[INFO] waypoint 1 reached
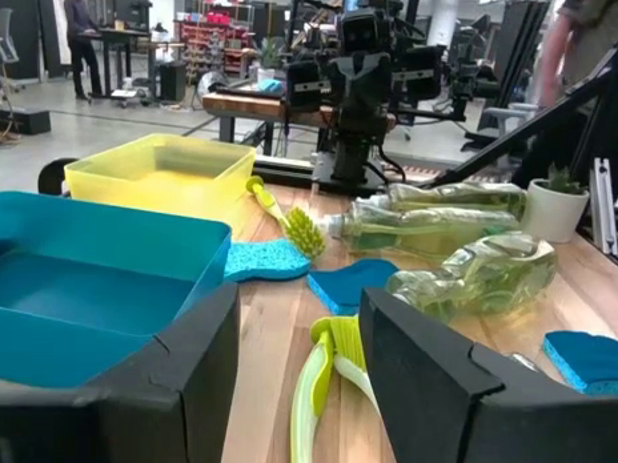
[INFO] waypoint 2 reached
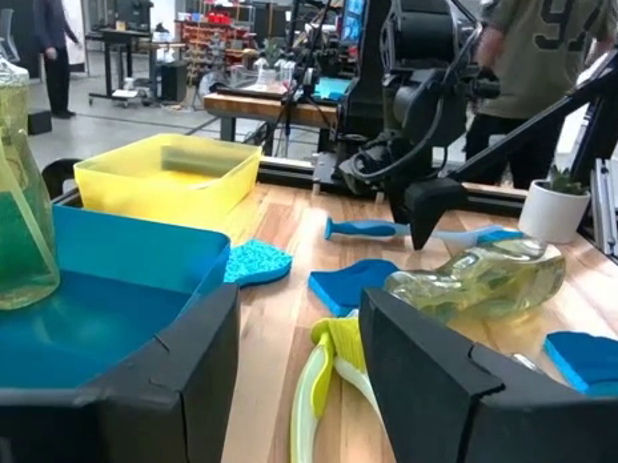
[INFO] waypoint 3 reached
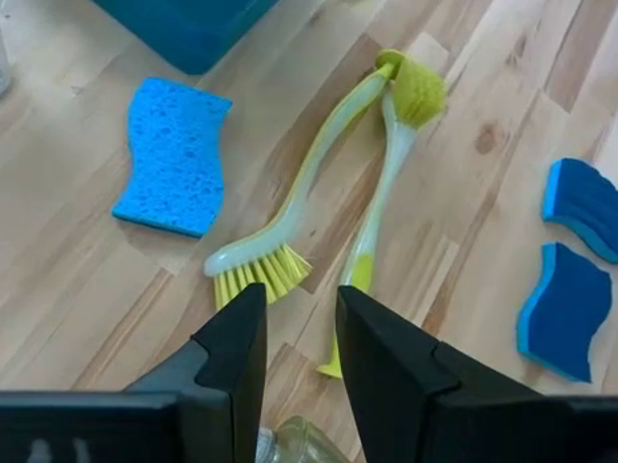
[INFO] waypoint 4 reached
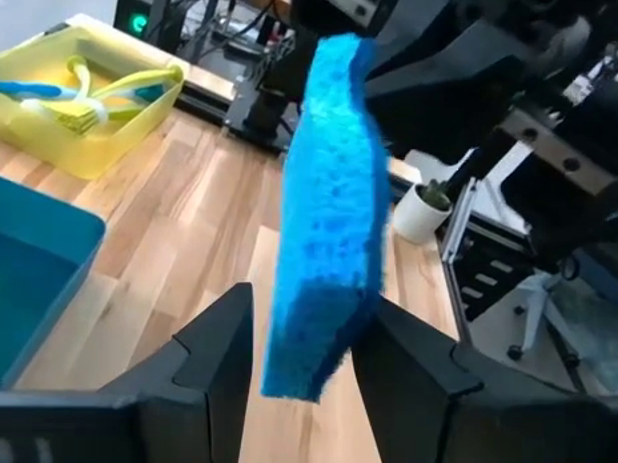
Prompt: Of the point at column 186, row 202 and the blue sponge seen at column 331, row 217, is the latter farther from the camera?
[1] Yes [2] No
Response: [2]

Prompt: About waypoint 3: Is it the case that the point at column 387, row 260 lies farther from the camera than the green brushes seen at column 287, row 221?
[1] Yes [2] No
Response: [1]

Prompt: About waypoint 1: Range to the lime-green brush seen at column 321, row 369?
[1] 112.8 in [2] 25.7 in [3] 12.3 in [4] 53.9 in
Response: [3]

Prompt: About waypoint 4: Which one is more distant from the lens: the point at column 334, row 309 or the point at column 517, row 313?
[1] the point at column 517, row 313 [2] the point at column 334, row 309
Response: [1]

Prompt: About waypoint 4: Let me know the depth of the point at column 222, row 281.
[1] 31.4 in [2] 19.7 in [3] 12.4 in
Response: [2]

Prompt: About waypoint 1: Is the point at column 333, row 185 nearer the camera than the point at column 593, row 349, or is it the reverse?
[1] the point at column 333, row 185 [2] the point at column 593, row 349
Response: [2]

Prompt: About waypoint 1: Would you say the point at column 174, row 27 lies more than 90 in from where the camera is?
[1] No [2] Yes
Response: [2]

